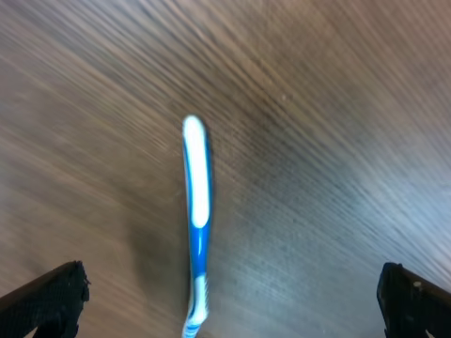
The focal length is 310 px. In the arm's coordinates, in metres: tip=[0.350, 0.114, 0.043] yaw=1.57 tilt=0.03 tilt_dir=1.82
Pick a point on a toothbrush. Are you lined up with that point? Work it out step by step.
Toothbrush: at (196, 155)
Spot straight below the gripper: (227, 189)
Error right in the image: about -0.013 m
Error up in the image: about 0.021 m
Image right, in the arm's axes = (cos(yaw), sin(yaw)) = (cos(1.57), sin(1.57)) = (0.001, 1.000)
Image up, in the arm's axes = (-sin(yaw), cos(yaw)) = (-1.000, 0.001)
Move = error right * image right + error up * image up = -0.013 * (0.001, 1.000) + 0.021 * (-1.000, 0.001) = (-0.021, -0.013) m
Goal = tip + move = (0.350, 0.114) + (-0.021, -0.013) = (0.329, 0.101) m
Distance to move = sqrt((-0.021)^2 + (-0.013)^2) = 0.025 m
Lined up (within 0.02 m)? 0.025 >= 0.02, so no
